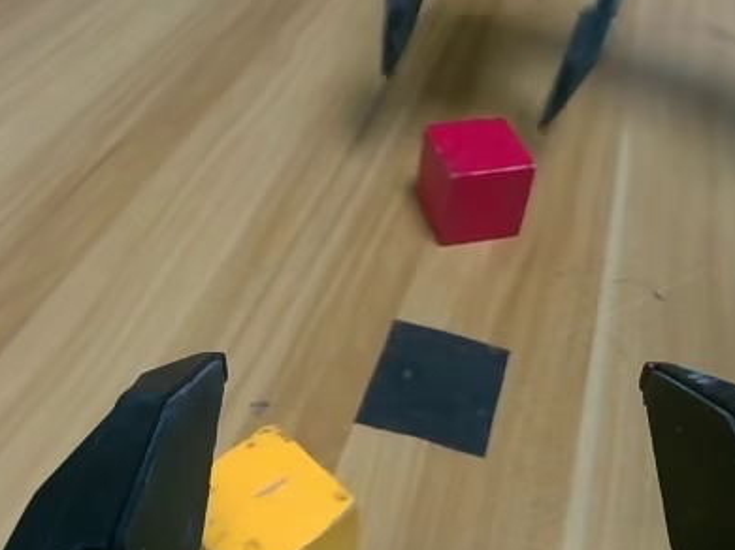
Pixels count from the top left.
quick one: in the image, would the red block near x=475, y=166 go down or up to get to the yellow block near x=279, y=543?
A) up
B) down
B
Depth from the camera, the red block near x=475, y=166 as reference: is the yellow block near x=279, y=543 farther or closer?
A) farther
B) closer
B
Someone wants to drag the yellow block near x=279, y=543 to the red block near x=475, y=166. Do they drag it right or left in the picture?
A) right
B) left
A
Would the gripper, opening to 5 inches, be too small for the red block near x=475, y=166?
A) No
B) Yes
A
